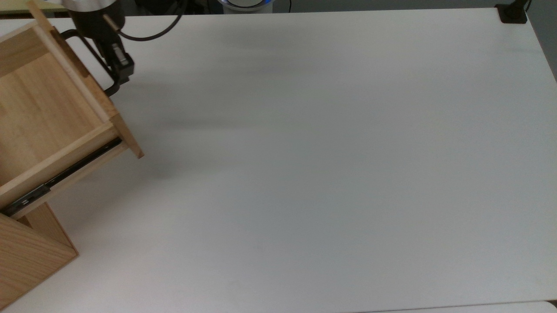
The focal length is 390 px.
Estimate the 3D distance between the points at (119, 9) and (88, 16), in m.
0.050
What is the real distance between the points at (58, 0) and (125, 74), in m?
0.177
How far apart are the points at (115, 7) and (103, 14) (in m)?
0.021
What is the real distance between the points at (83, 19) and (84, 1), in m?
0.038
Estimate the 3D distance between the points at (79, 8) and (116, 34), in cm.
7.1
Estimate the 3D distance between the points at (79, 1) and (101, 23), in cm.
4.6
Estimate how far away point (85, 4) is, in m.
0.525
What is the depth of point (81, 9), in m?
0.531
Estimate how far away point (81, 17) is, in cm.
54.9
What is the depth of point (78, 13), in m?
0.549
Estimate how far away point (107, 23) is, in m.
0.569
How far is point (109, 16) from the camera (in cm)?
56.4
